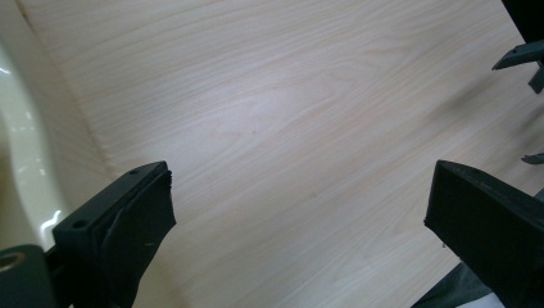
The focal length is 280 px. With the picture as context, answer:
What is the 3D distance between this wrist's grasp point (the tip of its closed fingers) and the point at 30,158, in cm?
9.4

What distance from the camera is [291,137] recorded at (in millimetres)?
276

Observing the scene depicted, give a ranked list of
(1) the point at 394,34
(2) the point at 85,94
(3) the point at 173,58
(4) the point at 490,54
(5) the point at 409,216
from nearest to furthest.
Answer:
(2) the point at 85,94, (3) the point at 173,58, (5) the point at 409,216, (1) the point at 394,34, (4) the point at 490,54

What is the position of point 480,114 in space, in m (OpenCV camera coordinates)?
(0.264, -0.049, 0.346)

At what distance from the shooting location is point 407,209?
0.297 metres

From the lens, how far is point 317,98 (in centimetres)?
29.0

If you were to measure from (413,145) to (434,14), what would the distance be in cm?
18.0

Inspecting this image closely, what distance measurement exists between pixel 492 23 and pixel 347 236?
360 mm

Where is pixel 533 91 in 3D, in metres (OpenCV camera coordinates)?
(0.358, -0.084, 0.376)

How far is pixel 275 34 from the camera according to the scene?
290mm

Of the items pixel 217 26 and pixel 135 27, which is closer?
pixel 135 27

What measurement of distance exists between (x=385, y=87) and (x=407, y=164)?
9.0cm

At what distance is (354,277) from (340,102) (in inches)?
7.03

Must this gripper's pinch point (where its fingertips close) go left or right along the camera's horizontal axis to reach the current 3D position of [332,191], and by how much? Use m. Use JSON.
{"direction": "right", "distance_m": 0.052}

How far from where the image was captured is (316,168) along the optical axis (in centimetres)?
27.7

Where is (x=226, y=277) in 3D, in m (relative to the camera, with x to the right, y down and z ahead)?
(-0.038, 0.108, 0.240)

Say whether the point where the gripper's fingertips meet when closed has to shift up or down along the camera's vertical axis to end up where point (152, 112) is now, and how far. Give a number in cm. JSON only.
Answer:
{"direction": "up", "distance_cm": 4.3}

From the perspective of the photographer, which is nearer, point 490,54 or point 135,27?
point 135,27

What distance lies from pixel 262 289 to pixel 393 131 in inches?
8.41

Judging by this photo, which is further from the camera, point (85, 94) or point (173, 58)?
point (173, 58)

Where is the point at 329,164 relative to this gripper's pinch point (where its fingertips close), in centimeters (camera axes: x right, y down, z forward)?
(4.8, 0.5, 16.9)

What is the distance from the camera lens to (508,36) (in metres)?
0.382

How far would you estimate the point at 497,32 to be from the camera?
37.7 centimetres

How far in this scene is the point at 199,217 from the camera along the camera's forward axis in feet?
0.793

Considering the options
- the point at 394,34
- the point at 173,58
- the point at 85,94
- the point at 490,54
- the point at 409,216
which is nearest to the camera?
the point at 85,94

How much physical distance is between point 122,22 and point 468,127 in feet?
1.305

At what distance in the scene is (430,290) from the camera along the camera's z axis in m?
0.291
